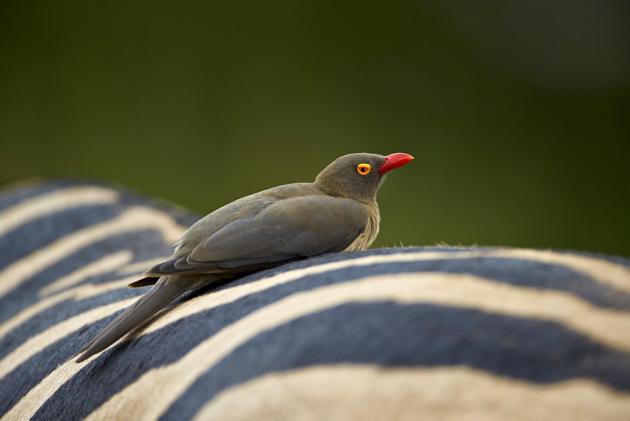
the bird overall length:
7.3 inches
